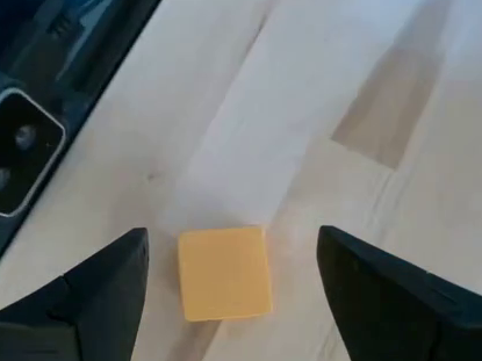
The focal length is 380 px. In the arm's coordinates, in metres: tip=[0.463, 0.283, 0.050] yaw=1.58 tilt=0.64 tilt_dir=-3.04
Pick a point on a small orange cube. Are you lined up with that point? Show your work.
Small orange cube: pixel (224, 273)
Where the gripper would land if it went straight down: (236, 248)
Error right in the image ≈ -0.004 m
Error up in the image ≈ -0.008 m
Image right, in the arm's axes = (cos(yaw), sin(yaw)) = (cos(1.58), sin(1.58)) = (-0.009, 1.000)
Image up, in the arm's axes = (-sin(yaw), cos(yaw)) = (-1.000, -0.009)
Move = error right × image right + error up × image up = -0.004 × (-0.009, 1.000) + (-0.008) × (-1.000, -0.009) = (0.008, -0.004) m
New position = tip + move = (0.463, 0.283) + (0.008, -0.004) = (0.471, 0.279) m
Distance to move = √(0.008² + (-0.004)²) = 0.009 m
Lined up (within 0.02 m)? 0.009 < 0.02, so yes
